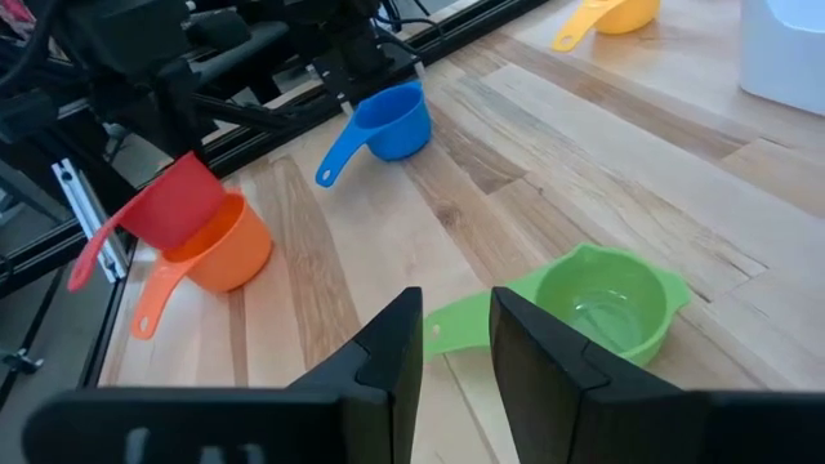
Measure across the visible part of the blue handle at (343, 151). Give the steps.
Real span ≈ 6.8 cm
Edges: (318, 184), (361, 128)
Span in pixels = √((361 − 318)² + (184 − 128)²) = 71 px
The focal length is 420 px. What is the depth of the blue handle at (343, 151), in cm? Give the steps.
Depth = focal length × real span / span in pixels = 420 × 6.8 / 71 = 40.2 cm
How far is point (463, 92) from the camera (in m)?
0.480
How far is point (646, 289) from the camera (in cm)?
21.1
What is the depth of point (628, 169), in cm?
30.6
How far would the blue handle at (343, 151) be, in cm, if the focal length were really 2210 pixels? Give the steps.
Depth = focal length × real span / span in pixels = 2210 × 6.8 / 71 = 211.7 cm
